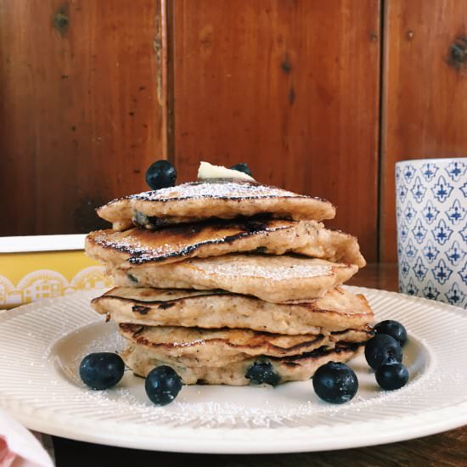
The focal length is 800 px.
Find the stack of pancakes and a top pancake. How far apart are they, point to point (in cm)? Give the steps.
Stack of pancakes: pixel (228, 281), depth ≈ 30.3 cm
Top pancake: pixel (212, 205), depth ≈ 32.0 cm
Gap in the image plane ≈ 3.0 cm
Depth gap = 32.0 − 30.3 = 1.7 cm
Total distance = √(gap in the image plane² + depth gap²) = √(3.0² + 1.7²) = 3.4 cm
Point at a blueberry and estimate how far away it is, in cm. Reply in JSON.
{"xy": [101, 370], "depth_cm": 30.5}
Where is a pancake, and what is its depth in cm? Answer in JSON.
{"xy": [221, 242], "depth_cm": 31.0}
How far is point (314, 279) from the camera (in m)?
0.310
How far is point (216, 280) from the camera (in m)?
0.303
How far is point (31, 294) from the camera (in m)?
0.436
